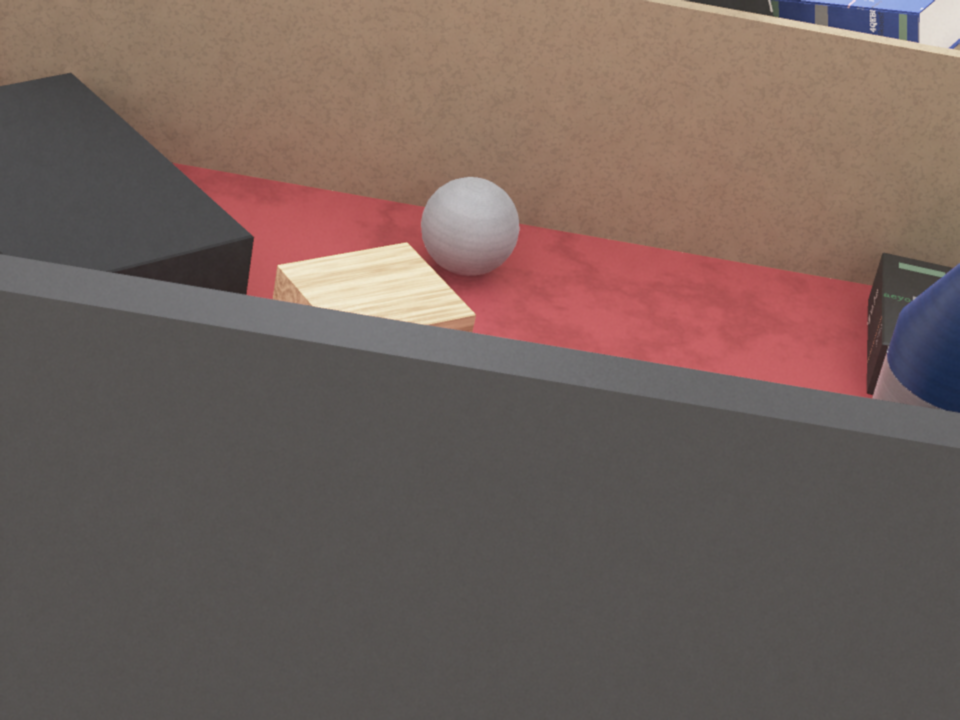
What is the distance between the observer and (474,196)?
103.4 centimetres

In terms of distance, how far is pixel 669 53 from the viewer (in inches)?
41.39

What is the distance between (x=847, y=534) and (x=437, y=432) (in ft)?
0.449

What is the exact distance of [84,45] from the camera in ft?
3.496

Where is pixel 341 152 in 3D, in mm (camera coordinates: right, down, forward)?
(-62, -93, 1088)

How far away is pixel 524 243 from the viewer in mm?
1089

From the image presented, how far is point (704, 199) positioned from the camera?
42.94 inches

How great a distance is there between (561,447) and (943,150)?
375mm

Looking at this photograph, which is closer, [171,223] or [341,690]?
[341,690]

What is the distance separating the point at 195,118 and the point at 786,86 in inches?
10.36

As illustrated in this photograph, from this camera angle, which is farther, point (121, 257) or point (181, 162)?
point (181, 162)

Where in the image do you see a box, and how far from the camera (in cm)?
(106,194), 98.8 cm

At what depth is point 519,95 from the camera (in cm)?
106.7

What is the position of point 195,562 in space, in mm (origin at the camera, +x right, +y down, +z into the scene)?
(-94, 67, 796)

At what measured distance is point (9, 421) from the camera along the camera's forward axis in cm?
76.7

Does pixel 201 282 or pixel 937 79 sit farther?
pixel 937 79

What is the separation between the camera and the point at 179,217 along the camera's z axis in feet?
3.225

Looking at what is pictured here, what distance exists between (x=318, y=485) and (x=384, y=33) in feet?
1.092
